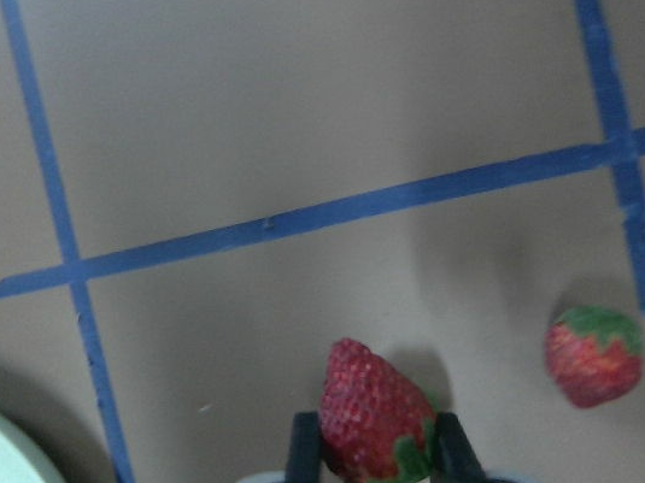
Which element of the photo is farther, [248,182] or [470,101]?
[248,182]

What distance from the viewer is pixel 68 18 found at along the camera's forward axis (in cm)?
25.4

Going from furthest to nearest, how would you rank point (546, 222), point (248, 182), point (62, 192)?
point (62, 192)
point (248, 182)
point (546, 222)

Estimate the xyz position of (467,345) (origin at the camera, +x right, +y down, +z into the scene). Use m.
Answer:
(0.058, 0.041, 0.222)

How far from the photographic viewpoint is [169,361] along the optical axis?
0.847 feet

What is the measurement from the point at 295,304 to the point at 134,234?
0.268 ft

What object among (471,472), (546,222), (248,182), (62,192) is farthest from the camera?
(62,192)

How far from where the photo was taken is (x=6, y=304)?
27.9 cm

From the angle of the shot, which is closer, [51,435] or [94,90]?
[94,90]

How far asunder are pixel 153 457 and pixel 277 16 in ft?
0.68

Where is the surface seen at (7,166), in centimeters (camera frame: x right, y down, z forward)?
(-15.0, -3.6, 27.1)

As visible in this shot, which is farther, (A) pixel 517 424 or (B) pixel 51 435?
(B) pixel 51 435

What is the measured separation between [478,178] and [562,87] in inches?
1.73

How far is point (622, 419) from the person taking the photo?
8.24 inches

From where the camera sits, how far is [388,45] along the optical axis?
218 mm

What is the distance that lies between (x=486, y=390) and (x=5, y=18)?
271mm

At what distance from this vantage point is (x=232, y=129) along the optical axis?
23.9 cm

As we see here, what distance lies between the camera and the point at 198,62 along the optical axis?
24.0 cm

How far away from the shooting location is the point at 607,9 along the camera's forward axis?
0.645 ft

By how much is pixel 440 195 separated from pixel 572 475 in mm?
121

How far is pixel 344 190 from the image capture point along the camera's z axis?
0.23 m

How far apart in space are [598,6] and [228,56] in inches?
5.62

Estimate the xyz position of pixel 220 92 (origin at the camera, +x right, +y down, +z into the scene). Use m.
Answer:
(-0.043, -0.063, 0.238)
